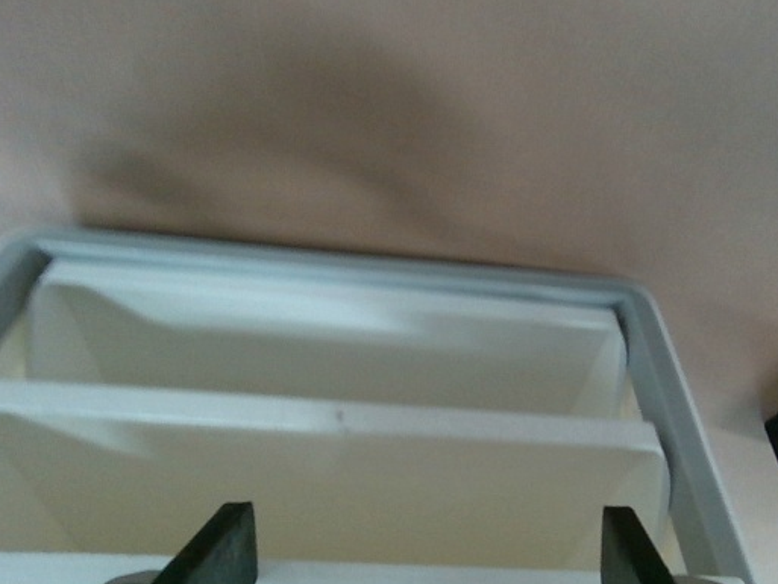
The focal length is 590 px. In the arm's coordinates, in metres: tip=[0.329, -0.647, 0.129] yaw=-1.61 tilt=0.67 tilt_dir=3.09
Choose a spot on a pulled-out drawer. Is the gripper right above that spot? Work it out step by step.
Pulled-out drawer: pixel (666, 386)
Spot straight below the gripper: (442, 240)
Gap right in the picture ≈ 0.092 m
Gap up in the picture ≈ -0.030 m
Picture right, in the arm's axes = (cos(yaw), sin(yaw)) = (cos(-1.61), sin(-1.61)) = (-0.039, -0.999)
Picture up, in the arm's axes = (-sin(yaw), cos(yaw)) = (0.999, -0.039)
Move = gap right * picture right + gap up * picture up = 0.092 * (-0.039, -0.999) + (-0.030) * (0.999, -0.039) = (-0.034, -0.091) m
Target = tip + move = (0.329, -0.647) + (-0.034, -0.091) = (0.295, -0.738) m
Distance to move = sqrt((-0.034)^2 + (-0.091)^2) = 0.097 m
Lined up (within 0.02 m)? 0.097 >= 0.02, so no
